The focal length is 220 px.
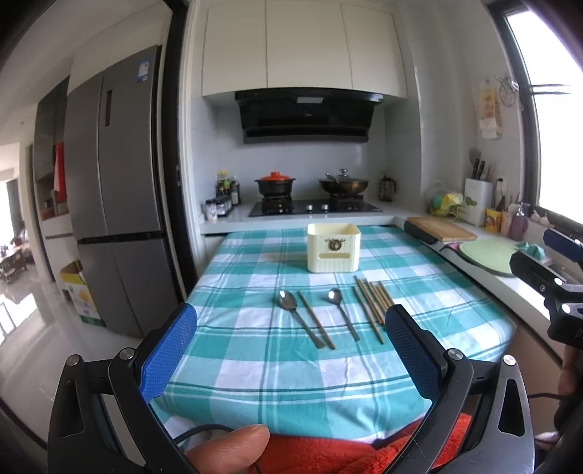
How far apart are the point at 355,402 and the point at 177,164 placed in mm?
1069

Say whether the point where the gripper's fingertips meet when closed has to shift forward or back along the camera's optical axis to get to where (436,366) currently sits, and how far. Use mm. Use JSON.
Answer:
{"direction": "back", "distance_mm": 71}

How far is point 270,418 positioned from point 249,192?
1.503m

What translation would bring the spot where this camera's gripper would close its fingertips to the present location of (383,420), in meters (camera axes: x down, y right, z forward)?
(0.230, 0.139, 0.102)

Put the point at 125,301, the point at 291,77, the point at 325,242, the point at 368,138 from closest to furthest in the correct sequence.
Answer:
the point at 325,242 → the point at 291,77 → the point at 125,301 → the point at 368,138

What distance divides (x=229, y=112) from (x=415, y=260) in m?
1.503

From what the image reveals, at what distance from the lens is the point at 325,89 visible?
1.067 m

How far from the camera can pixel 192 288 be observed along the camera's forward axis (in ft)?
3.696

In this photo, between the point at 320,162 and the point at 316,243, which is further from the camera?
the point at 320,162

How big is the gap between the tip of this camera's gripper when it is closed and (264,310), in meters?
0.418

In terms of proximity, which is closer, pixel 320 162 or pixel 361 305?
pixel 361 305

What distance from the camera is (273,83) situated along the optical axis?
103.2 centimetres

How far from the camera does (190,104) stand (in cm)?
87.5

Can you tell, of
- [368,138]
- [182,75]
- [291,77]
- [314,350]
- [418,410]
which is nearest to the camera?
[418,410]

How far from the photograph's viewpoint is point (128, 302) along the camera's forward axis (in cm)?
116.2

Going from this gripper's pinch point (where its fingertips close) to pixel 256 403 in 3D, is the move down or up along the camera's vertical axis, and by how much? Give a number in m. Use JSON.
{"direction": "down", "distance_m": 0.215}

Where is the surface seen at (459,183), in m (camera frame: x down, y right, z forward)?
(-0.331, 0.966, 0.981)

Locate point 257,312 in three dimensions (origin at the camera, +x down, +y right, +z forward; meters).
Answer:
(0.169, -0.075, 0.514)

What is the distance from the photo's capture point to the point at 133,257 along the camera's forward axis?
106.0 cm

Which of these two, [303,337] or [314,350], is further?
[303,337]

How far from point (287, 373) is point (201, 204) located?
1.004 m

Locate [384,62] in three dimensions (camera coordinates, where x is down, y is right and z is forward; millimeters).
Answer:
(-1121, 598, 983)

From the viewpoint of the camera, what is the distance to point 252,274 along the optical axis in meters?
0.699

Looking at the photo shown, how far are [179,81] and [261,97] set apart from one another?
0.475 m

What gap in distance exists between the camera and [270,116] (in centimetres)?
127.9

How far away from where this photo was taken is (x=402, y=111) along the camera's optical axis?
1184mm

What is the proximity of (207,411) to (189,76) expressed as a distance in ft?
4.042
